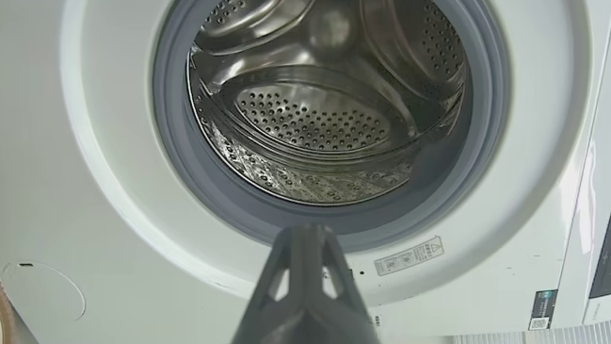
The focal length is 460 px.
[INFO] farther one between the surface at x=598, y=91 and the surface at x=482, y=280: the surface at x=482, y=280
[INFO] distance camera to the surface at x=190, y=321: 60.3 centimetres
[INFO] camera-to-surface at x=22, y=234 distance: 55.7 centimetres
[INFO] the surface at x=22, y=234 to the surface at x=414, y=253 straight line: 47.0 centimetres
